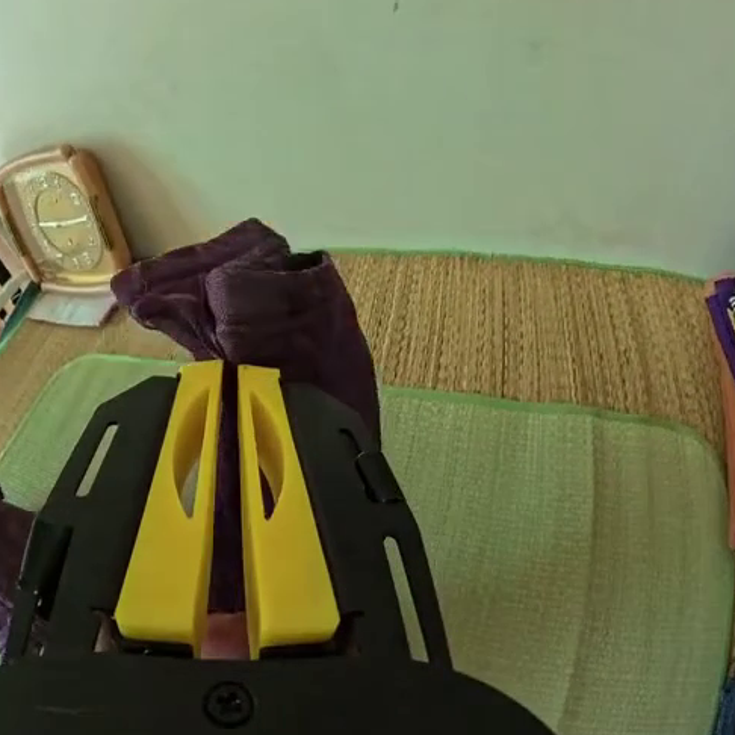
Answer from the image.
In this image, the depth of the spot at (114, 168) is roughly 59 cm.
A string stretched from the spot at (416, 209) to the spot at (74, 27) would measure 57 cm.
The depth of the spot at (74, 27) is 39 cm.
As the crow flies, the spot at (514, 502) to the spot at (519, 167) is 40 cm.
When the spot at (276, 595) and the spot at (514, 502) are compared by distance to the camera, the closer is the spot at (276, 595).
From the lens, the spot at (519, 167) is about 52 cm away.
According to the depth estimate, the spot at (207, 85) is 48 cm from the camera.
